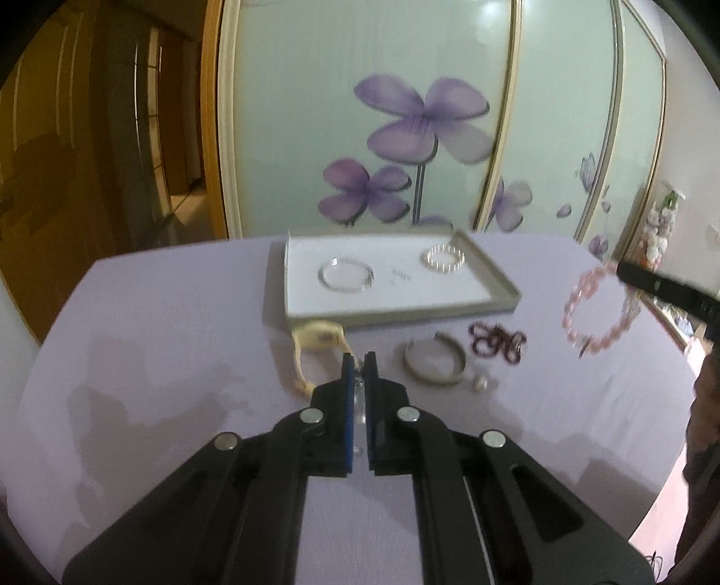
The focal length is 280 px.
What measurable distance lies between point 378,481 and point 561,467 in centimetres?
17.6

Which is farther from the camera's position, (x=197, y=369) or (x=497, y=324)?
(x=497, y=324)

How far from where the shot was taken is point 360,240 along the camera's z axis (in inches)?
17.01

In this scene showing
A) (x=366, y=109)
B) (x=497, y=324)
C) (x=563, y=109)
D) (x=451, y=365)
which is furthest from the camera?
(x=563, y=109)

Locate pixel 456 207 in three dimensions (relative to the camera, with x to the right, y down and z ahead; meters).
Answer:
(0.329, -0.290, 0.860)

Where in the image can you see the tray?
(504, 292)

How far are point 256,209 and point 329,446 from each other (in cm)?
76.0

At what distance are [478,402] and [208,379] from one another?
25.6 centimetres

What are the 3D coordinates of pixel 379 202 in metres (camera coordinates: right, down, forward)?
(0.060, -0.273, 0.793)

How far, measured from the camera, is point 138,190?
58.89 inches

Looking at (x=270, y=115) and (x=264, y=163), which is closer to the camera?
(x=270, y=115)

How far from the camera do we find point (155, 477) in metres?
0.138

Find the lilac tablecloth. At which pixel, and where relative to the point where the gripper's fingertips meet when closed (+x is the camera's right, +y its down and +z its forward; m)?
[180, 360], offset (-0.183, 0.033, 0.104)

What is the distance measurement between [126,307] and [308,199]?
1.864 feet

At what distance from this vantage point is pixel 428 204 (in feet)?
2.729

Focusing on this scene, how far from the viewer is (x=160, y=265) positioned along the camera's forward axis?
357mm

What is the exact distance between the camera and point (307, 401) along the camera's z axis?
0.728 ft

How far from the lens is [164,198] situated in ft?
6.763

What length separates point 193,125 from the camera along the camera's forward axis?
243.7cm
